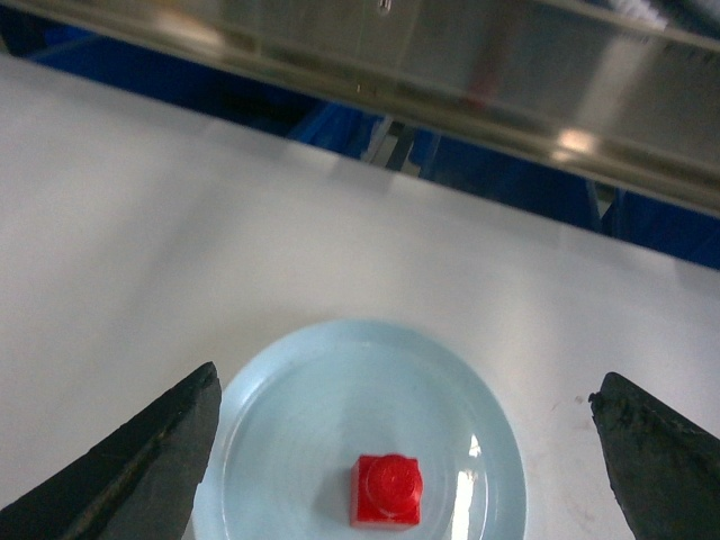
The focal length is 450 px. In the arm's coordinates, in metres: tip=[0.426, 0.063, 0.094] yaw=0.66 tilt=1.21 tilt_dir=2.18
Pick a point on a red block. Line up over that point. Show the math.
Red block: at (387, 488)
Going straight down, the gripper lands at: (339, 529)
Error right in the picture ≈ 0.017 m
Error up in the picture ≈ 0.009 m
Picture right, in the arm's axes = (cos(yaw), sin(yaw)) = (cos(0.66), sin(0.66)) = (0.790, 0.613)
Picture up, in the arm's axes = (-sin(yaw), cos(yaw)) = (-0.613, 0.790)
Move = error right · picture right + error up · picture up = 0.017 · (0.790, 0.613) + 0.009 · (-0.613, 0.790) = (0.008, 0.018) m
Target = tip + move = (0.426, 0.063) + (0.008, 0.018) = (0.434, 0.081) m
Length of the move = √(0.008² + 0.018²) = 0.01970 m
Already lined up (within 0.02 m)? 0.01970 < 0.02, so yes
